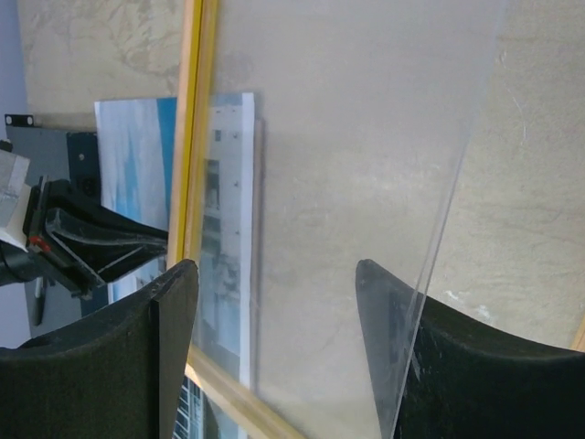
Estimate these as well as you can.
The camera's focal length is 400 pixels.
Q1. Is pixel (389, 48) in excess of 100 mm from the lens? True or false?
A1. True.

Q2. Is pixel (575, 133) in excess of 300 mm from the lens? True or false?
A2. False.

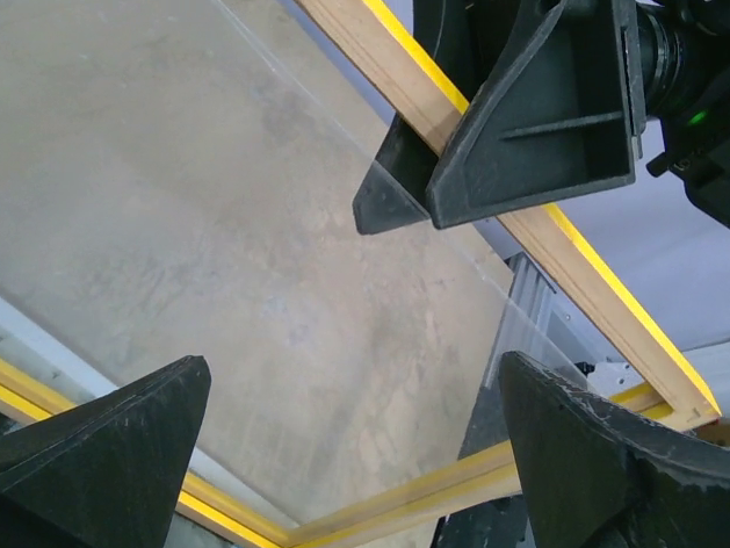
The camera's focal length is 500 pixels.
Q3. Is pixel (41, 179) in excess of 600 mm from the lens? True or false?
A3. False.

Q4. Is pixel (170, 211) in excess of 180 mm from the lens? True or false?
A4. True.

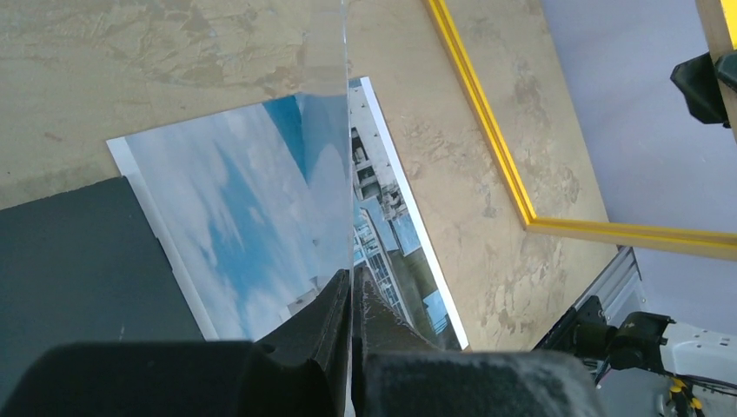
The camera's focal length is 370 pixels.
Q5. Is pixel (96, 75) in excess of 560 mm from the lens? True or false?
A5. False.

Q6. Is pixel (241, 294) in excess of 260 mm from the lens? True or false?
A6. True.

